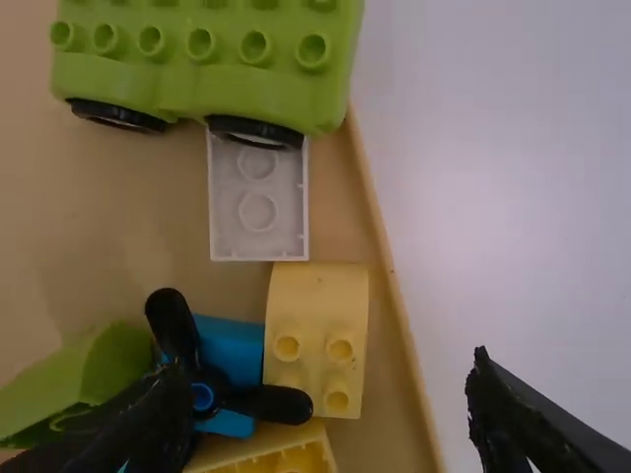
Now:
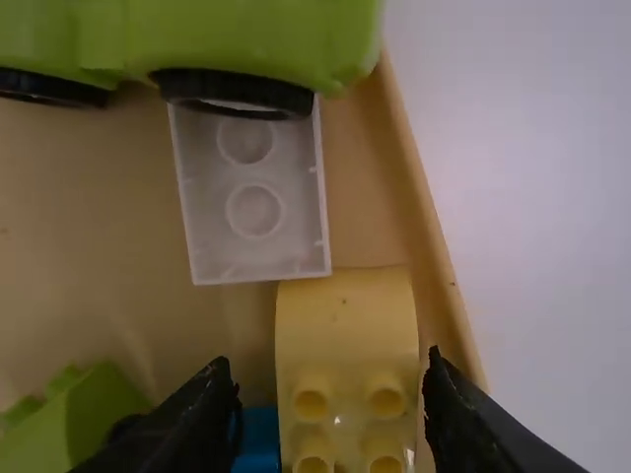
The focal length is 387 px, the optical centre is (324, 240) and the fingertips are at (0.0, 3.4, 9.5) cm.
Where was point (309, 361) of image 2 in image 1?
[289, 317]
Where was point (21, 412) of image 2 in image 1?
[59, 352]
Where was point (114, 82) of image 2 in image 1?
[176, 118]
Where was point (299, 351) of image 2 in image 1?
[281, 309]
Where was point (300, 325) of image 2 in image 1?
[286, 293]
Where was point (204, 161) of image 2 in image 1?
[227, 175]
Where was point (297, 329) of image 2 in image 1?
[281, 294]
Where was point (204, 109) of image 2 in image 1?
[232, 141]
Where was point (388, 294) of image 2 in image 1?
[352, 279]
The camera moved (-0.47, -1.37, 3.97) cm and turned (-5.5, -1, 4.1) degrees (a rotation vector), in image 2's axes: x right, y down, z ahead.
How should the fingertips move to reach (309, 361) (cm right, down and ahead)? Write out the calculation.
Match in image 1: (289, 317)
Lens distortion: small
Corrected for the turn = (289, 317) rotated by (5.5, 1, -4.1) degrees = (300, 281)
Disparity in y = 281 - 361 = -80 px
Pixels from centre = 281 - 240 = 41 px
Depth = (focal length · move down - pixels from centre · move ahead) / disparity = (387 · (-1.37) - 41 · 3.97) / (-80) = (-530.19 - 162.77) / (-80) = -692.96 / (-80) = 8.7 cm
Right of the camera = (x - centre x) · depth / focal length = (309 - 324) · 8.7 / 387 = -0.3 cm
Down from the camera = (y - centre y) · depth / focal length = (361 - 240) · 8.7 / 387 = 2.7 cm
From the fingertips = (right, down, depth) - fingertips = (-0.3, 2.7, 8.7) - (0.0, 3.4, 9.5) = (-0.3, -0.7, -0.8) cm
Between the fingers? maybe
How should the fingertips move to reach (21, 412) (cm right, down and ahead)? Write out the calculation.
Match in image 1: (59, 352)
Lens distortion: small
Corrected for the turn = (59, 352) rotated by (5.5, 1, -4.1) degrees = (82, 329)
Disparity in y = 329 - 412 = -83 px
Pixels from centre = 329 - 240 = 89 px
Depth = (focal length · move down - pixels from centre · move ahead) / disparity = (387 · (-1.37) - 89 · 3.97) / (-83) = (-530.19 - 353.33) / (-83) = -883.52 / (-83) = 10.6 cm
Right of the camera = (x - centre x) · depth / focal length = (21 - 324) · 10.6 / 387 = -8.3 cm
Down from the camera = (y - centre y) · depth / focal length = (412 - 240) · 10.6 / 387 = 4.7 cm
From the fingertips = (right, down, depth) - fingertips = (-8.3, 4.7, 10.6) - (0.0, 3.4, 9.5) = (-8.3, 1.3, 1.1) cm
Between the fingers? no
